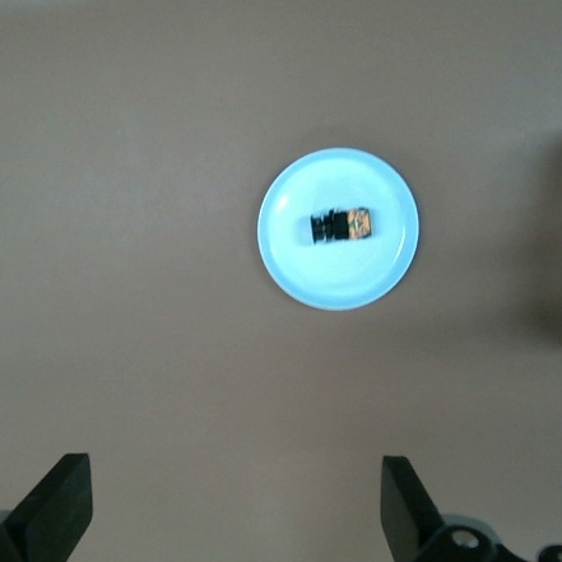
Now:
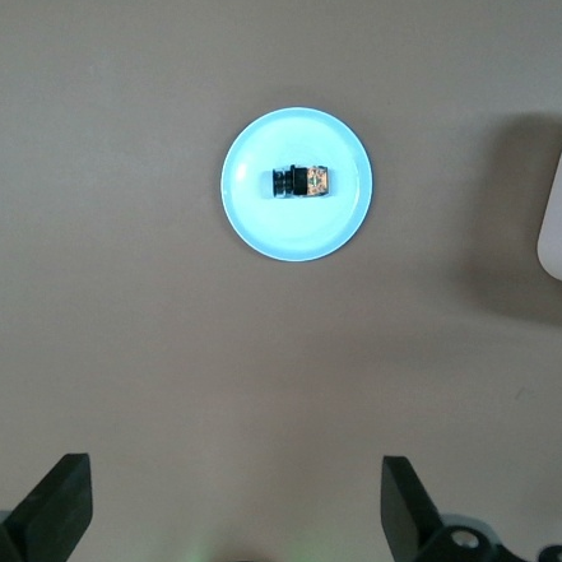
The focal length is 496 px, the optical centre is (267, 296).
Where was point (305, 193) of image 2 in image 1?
[346, 237]
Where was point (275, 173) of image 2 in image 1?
[314, 220]
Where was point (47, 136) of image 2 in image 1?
[81, 202]
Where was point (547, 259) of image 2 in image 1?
out of view
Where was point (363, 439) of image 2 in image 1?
[431, 491]
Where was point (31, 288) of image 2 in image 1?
[75, 354]
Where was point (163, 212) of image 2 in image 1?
[201, 267]
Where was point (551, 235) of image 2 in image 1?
out of view
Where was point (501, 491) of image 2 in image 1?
out of view
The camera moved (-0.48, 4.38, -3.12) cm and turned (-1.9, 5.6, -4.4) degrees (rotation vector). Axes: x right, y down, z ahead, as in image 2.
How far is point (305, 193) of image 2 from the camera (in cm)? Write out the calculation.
Same point in image 1: (346, 237)
Lens distortion: small
Without the rotation = (346, 237) rotated by (1.9, -5.6, 4.4) degrees = (302, 225)
Parallax in y = 225 − 193 = 32 px
Pixels from centre = 225 − 296 = -71 px
Depth = (focal length × move down − pixels from centre × move ahead) ÷ parallax = (496 × 4.38 − (-71) × (-3.12)) ÷ 32 = (2172.48 − 221.52) ÷ 32 = 1950.96 ÷ 32 = 61.0 cm
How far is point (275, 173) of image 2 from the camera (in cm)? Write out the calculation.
Same point in image 1: (314, 220)
Lens distortion: small
Without the rotation = (314, 220) rotated by (1.9, -5.6, 4.4) degrees = (272, 205)
Parallax in y = 205 − 173 = 32 px
Pixels from centre = 205 − 296 = -91 px
Depth = (focal length × move down − pixels from centre × move ahead) ÷ parallax = (496 × 4.38 − (-91) × (-3.12)) ÷ 32 = (2172.48 − 283.92) ÷ 32 = 1888.56 ÷ 32 = 59.0 cm
